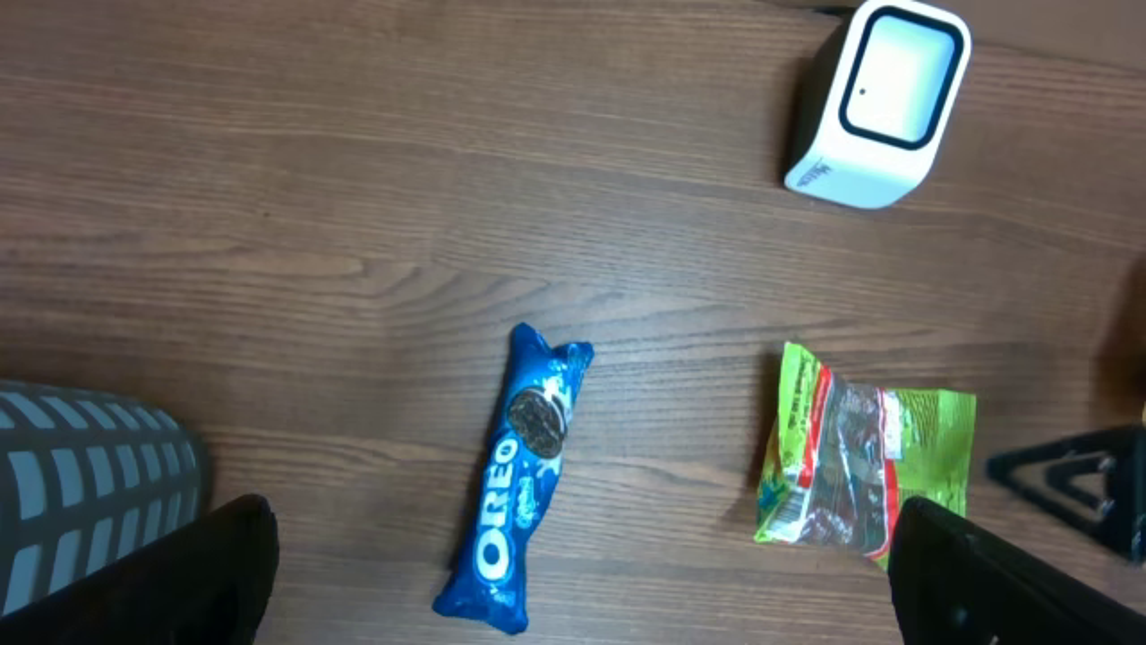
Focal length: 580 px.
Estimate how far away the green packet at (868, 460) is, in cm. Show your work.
True size: about 11.9 cm
Opposite edges: (851, 549), (882, 389)
Size in pixels = sqrt((882 - 851)^2 + (549 - 389)^2) = 163 px
Distance = focal length * true size / size in pixels = 580 * 11.9 / 163 = 42.3 cm
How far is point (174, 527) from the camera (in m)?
0.320
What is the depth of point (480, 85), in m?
0.439
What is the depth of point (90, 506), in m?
0.241
